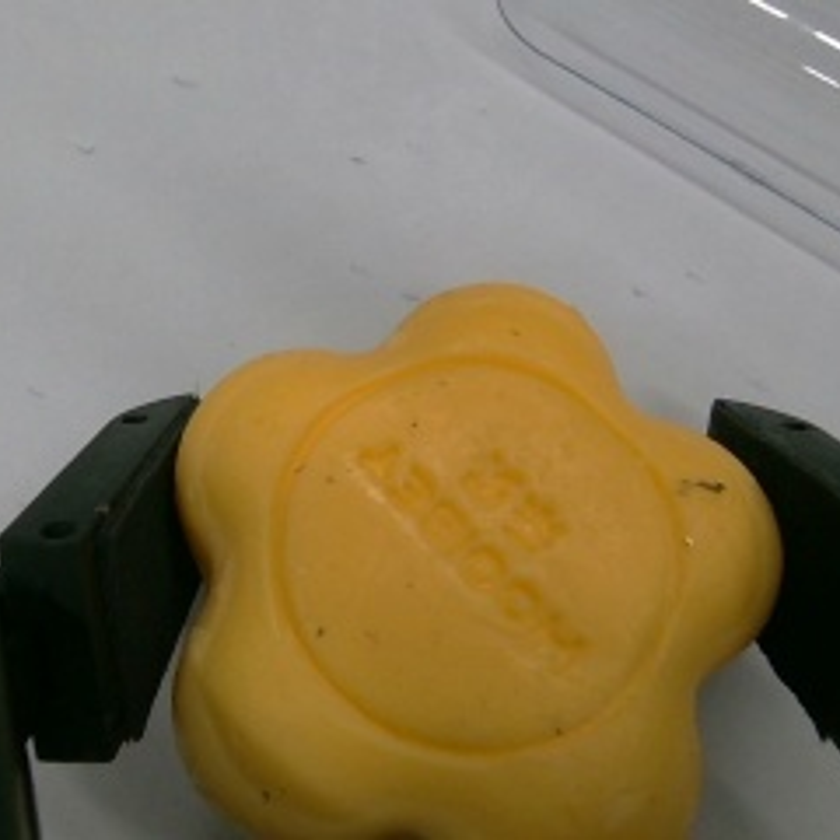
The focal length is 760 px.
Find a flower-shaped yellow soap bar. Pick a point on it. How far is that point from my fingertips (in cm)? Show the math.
Where the fingertips would meet: at (446, 478), depth ~ 11.2 cm
Flower-shaped yellow soap bar: at (488, 551), depth ~ 6.3 cm
Ahead = object depth - fingertip depth = 6.3 - 11.2 = -4.9 cm
Right of the fingertips ~ -0.1 cm
Down from the fingertips ~ 0.2 cm
Distance = sqrt(ahead**2 + right**2 + down**2) = sqrt((-4.9)**2 + (-0.1)**2 + 0.2**2) = 4.9 cm
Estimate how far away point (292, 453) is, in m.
0.066
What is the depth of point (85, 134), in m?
0.134
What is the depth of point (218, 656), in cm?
6.2
